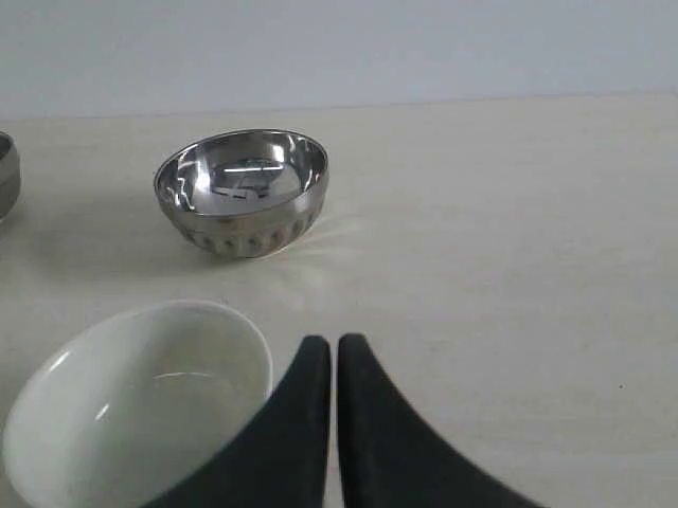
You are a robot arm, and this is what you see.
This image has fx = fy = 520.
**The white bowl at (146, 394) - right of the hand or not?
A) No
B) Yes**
A

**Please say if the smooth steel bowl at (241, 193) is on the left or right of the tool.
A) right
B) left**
B

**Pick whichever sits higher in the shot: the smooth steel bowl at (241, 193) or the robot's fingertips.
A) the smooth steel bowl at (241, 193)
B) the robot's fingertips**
A

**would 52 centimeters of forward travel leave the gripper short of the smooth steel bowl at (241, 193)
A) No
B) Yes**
A

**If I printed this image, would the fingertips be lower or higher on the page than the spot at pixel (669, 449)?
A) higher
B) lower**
A

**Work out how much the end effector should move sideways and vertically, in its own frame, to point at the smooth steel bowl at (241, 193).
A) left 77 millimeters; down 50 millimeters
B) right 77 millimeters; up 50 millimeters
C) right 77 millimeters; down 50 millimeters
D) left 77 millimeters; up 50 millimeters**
A

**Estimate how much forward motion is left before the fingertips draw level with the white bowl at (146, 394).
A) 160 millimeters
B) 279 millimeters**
A

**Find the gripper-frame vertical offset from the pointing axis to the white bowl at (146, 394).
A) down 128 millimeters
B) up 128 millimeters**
A

